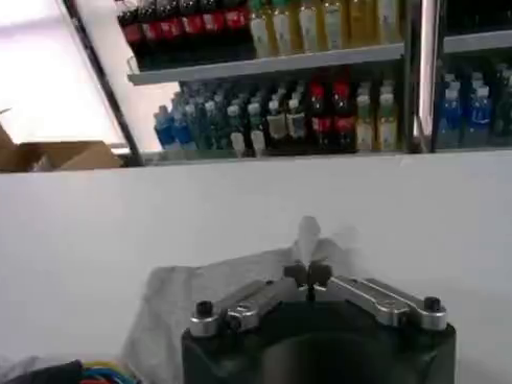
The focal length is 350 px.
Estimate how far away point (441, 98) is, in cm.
96.1
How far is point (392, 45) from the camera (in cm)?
93.8
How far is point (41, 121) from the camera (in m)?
2.191
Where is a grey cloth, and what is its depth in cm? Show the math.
Pixel: (180, 286)
Edge pixels: (122, 356), (319, 230)
Span in pixels = √((319 − 122)² + (356 − 230)²) = 234 px
Physical span ≈ 14.7 cm
Depth = focal length × physical span ÷ span in pixels = 350 × 14.7 ÷ 234 = 22.0 cm
